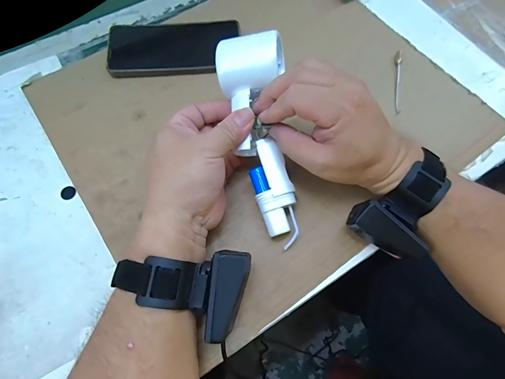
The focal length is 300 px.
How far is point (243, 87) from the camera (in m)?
0.264
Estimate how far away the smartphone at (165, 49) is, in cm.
37.5
